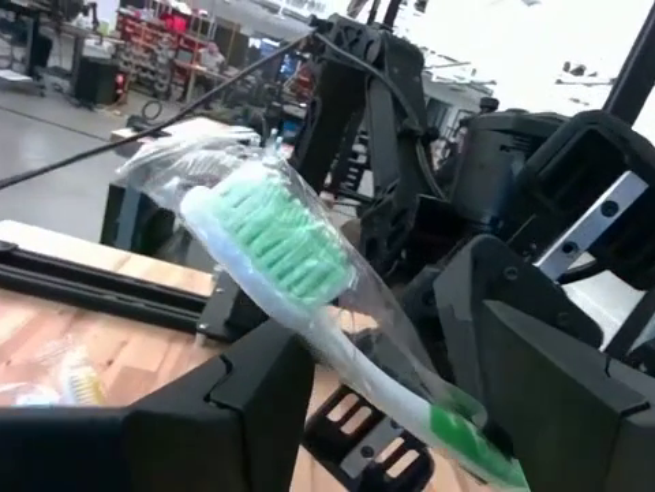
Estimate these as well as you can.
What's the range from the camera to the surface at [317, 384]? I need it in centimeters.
I'd estimate 57.5 centimeters.
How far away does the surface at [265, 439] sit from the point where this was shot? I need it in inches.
The camera is 2.6 inches from the surface at [265, 439].
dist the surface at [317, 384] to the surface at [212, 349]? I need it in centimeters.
Best guess: 14.3 centimeters.
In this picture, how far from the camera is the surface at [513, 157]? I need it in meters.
Approximately 0.233 meters.
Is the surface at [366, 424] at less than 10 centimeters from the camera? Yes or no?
no
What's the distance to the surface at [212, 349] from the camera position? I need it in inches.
That's 23.0 inches.
